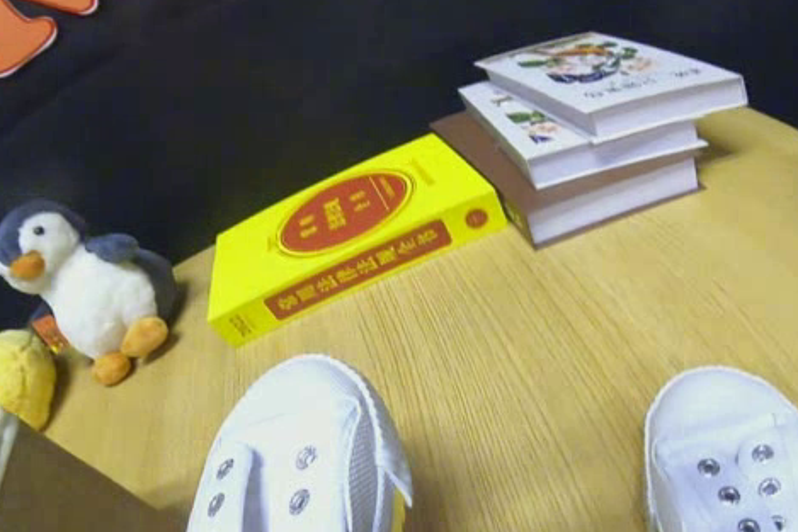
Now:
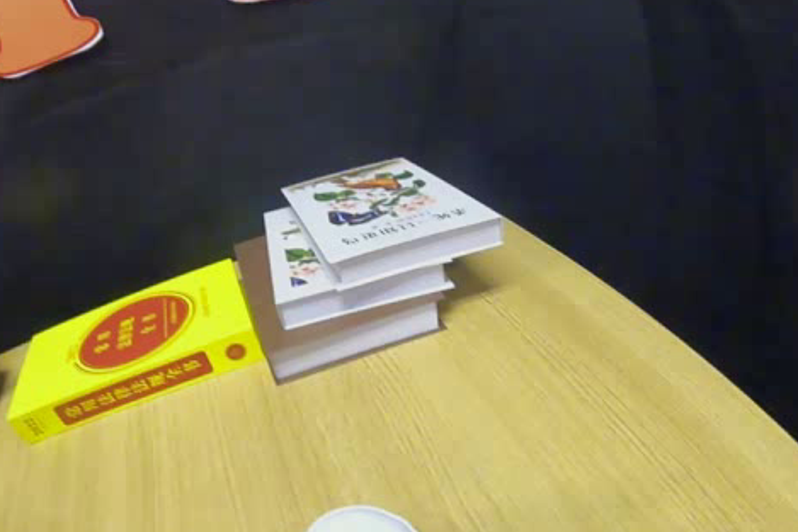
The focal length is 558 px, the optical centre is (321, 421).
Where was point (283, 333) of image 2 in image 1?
[534, 193]
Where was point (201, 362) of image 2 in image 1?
[438, 232]
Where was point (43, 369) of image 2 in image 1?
[240, 263]
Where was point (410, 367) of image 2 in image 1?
[685, 226]
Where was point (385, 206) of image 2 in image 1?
[608, 68]
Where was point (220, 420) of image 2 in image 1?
[477, 293]
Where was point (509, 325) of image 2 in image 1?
[770, 187]
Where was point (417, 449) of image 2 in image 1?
[728, 311]
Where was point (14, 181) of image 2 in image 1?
[164, 86]
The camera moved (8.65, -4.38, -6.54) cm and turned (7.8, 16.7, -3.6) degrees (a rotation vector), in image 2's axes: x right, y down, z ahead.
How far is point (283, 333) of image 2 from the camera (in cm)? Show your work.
Match in image 1: (534, 193)
Lens distortion: too large to triangulate
Estimated depth: about 47.0 cm
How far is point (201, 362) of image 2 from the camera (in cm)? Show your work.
Match in image 1: (438, 232)
Lens distortion: too large to triangulate
Estimated depth: about 50.1 cm
